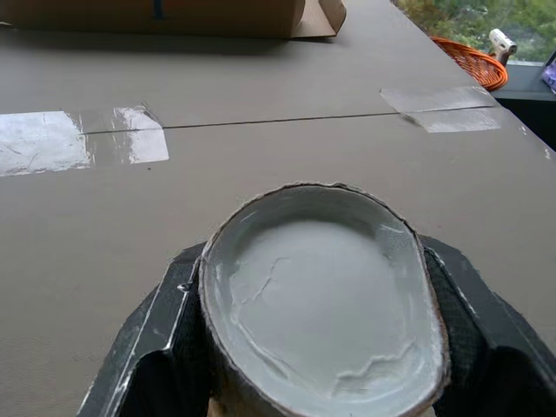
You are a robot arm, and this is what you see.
> Work out how far pixel (349,191) is from the camera's viewpoint. (Unit: mm) No need to be exact.
85
> Depth ordering question: pixel (439,140) in front of pixel (474,196) relative to the camera?
No.
> Next, the distance between pixel (439,140) and pixel (349,191). (Unit: mm) No need to be exact.
201
> Can you estimate how far pixel (26,177) is from pixel (401,232) (mm)? No need to be exact.
207
> Pixel (232,120) — depth (mm)? No need to be exact.
244
> checking depth order, pixel (401,232) or pixel (26,177) nearer the camera?
pixel (401,232)
> From this vantage point, how far off is pixel (139,146) (mm)? No need to be exact.
219
